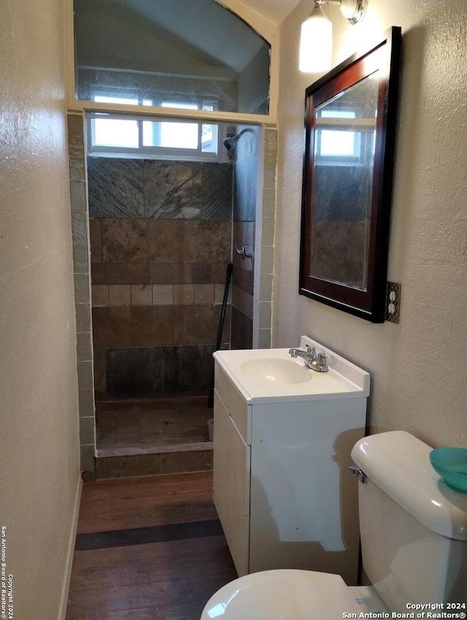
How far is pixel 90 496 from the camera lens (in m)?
2.46

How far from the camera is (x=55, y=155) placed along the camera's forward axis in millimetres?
1787

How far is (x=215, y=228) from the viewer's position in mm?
3674

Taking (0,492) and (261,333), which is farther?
(261,333)

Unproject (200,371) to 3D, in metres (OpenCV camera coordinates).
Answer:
(-0.26, 0.48, 3.82)

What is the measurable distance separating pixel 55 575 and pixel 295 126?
6.65 ft

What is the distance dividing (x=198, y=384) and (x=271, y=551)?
223cm

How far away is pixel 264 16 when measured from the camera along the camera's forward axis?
7.91 ft

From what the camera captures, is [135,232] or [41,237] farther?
[135,232]

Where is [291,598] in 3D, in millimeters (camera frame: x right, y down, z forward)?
(143, 709, 1195)

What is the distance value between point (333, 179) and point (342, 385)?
2.59 feet

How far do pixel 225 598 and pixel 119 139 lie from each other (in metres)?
3.03

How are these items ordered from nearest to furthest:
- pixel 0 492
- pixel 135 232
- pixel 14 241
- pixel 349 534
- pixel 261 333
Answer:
pixel 0 492
pixel 14 241
pixel 349 534
pixel 261 333
pixel 135 232

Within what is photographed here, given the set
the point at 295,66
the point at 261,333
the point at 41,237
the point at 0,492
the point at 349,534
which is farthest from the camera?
the point at 261,333

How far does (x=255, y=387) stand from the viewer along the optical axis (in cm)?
164

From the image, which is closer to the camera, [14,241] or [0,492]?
[0,492]

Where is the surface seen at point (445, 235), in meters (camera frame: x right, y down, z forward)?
(0.54, -0.19, 1.23)

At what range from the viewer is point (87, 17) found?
2.34m

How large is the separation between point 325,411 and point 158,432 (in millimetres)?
1705

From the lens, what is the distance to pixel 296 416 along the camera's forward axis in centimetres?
159

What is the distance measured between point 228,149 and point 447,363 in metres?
2.70

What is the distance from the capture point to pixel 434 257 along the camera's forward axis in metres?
1.28

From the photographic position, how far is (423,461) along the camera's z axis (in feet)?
3.85
